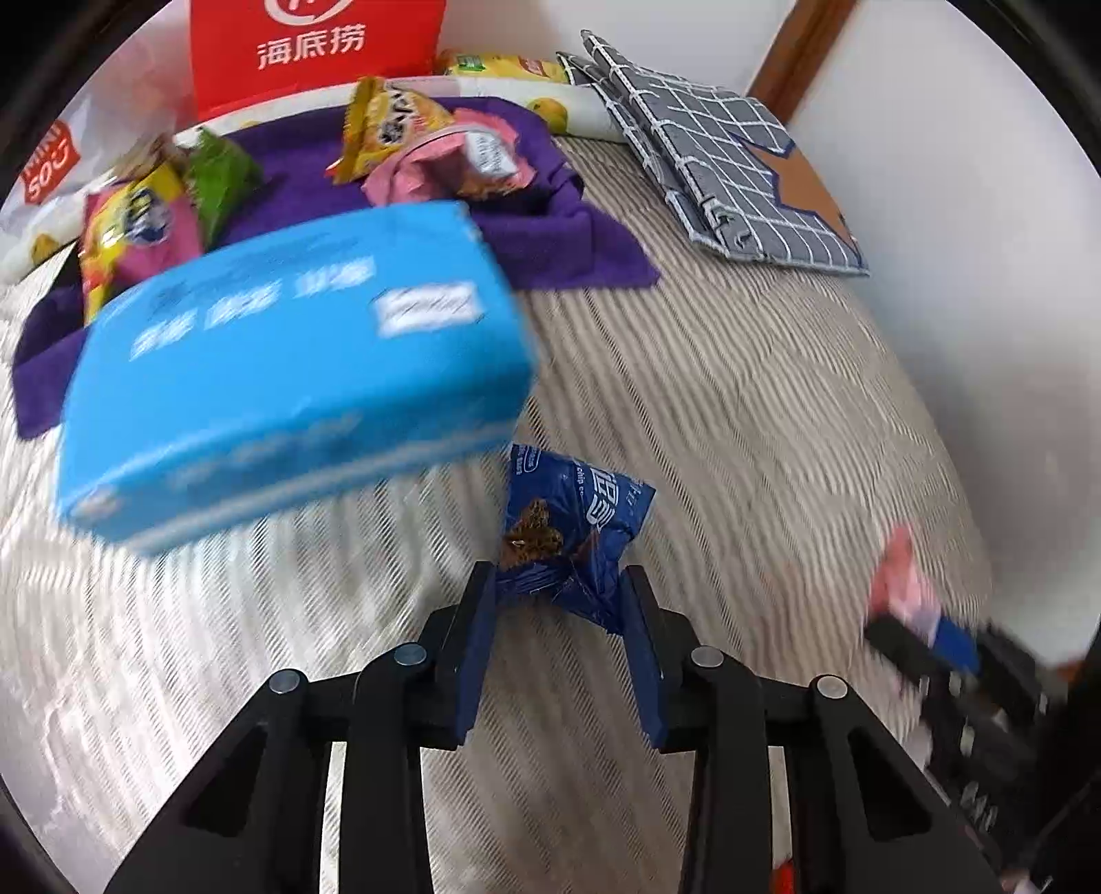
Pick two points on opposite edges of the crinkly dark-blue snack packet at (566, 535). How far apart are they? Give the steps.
True size ≈ 4.6 cm
Edge pixels: (551, 603), (584, 462)
Size in the image = √((584 - 551)² + (603 - 462)²) = 145 px
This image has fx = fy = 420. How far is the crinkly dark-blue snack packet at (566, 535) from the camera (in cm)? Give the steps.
Distance = focal length × true size / size in the image = 420 × 4.6 / 145 = 13.3 cm
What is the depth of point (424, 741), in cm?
6.4
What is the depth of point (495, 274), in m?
0.116
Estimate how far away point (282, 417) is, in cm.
8.6
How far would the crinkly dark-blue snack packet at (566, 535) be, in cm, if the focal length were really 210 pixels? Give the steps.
Distance = focal length × true size / size in the image = 210 × 4.6 / 145 = 6.7 cm
